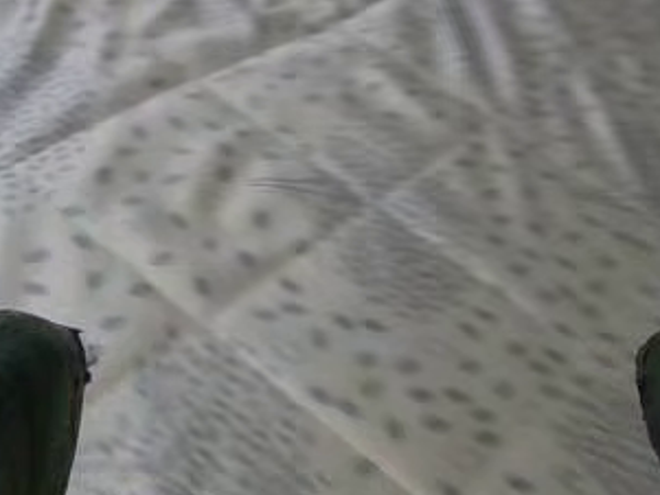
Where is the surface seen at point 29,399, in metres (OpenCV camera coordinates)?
(-0.028, 0.014, 0.082)

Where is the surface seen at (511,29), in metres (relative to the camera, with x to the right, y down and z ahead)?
(0.097, -0.116, 0.488)

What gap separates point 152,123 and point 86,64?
0.045 metres

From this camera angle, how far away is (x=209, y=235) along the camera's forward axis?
0.322 meters

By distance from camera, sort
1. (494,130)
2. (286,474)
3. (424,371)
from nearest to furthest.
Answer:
(286,474) < (424,371) < (494,130)

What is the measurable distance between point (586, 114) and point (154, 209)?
230 mm

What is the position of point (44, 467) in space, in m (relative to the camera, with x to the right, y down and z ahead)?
(-0.029, 0.022, 0.088)

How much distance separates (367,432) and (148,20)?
228 millimetres

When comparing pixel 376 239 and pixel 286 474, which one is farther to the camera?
pixel 376 239

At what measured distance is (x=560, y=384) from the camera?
314mm

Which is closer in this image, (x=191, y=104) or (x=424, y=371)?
(x=424, y=371)

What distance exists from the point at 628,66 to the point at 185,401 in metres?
0.333

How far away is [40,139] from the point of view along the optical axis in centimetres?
33.6

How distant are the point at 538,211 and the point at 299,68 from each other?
0.411 feet

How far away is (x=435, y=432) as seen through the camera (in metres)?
0.285

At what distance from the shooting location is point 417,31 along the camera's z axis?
1.511ft

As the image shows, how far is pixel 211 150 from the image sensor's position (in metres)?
0.356

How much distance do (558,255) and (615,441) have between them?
3.44 inches

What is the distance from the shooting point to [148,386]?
27.0cm

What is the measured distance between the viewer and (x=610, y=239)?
0.379 m

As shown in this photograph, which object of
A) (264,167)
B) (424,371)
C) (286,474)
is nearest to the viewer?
(286,474)

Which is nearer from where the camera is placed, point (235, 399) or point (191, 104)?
point (235, 399)

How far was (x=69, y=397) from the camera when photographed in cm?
9.7
